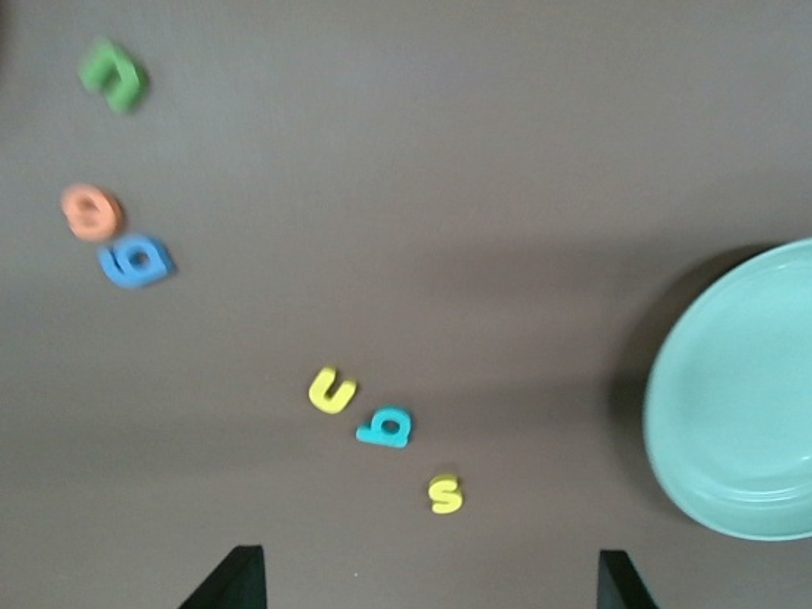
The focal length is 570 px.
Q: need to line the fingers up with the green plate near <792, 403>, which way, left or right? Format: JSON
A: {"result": "right"}
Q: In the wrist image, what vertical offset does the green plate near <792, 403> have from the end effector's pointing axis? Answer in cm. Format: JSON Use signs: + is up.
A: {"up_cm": 0.5}
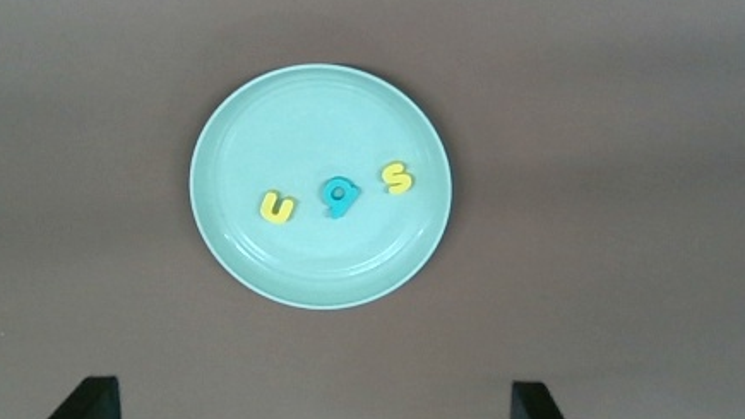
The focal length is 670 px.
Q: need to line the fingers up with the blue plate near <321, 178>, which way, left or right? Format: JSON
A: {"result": "left"}
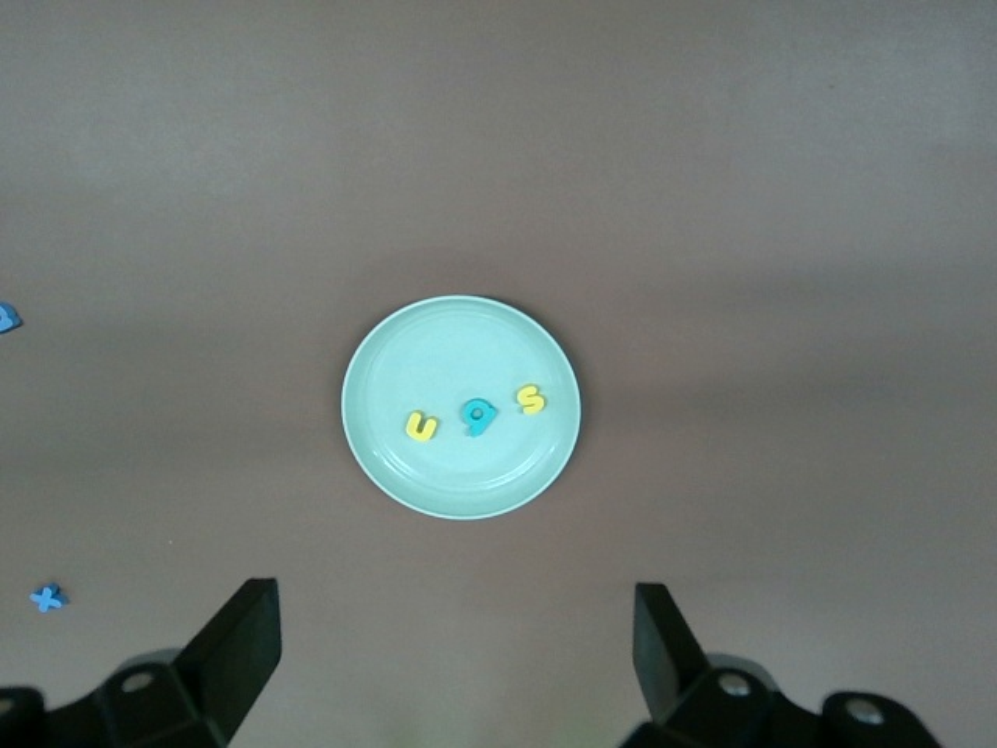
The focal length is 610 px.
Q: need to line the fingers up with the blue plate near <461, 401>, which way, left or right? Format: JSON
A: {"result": "left"}
